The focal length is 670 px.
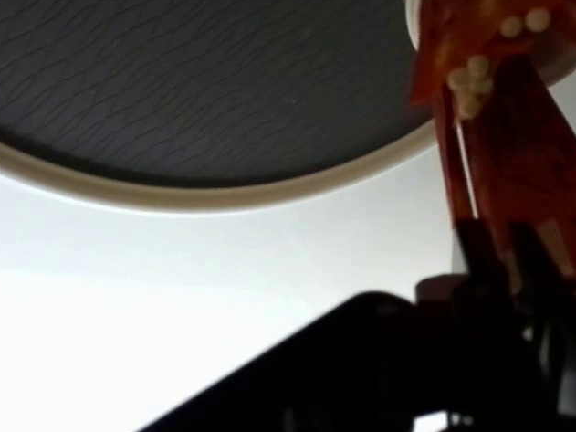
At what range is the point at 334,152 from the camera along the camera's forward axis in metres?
0.436

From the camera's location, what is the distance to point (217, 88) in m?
0.380

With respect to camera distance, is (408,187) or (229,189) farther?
(408,187)

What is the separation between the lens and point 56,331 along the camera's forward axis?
1.604ft

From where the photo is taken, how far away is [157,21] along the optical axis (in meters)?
0.346

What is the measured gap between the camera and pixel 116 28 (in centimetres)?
34.3

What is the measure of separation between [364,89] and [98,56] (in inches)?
6.06

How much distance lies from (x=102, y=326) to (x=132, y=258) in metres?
0.070

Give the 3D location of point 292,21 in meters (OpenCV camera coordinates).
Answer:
(0.003, -0.106, 0.365)

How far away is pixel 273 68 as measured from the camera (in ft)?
1.253

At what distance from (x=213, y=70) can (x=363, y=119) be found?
0.104 metres

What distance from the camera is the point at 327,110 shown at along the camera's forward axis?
412 millimetres

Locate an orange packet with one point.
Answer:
(511,174)

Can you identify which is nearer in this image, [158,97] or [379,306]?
[379,306]

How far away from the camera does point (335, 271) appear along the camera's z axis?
0.533 meters

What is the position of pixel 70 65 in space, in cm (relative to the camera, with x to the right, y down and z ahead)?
(-10.7, -7.6, 34.9)

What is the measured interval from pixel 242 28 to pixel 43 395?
330 mm

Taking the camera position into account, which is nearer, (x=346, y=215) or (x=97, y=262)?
(x=97, y=262)
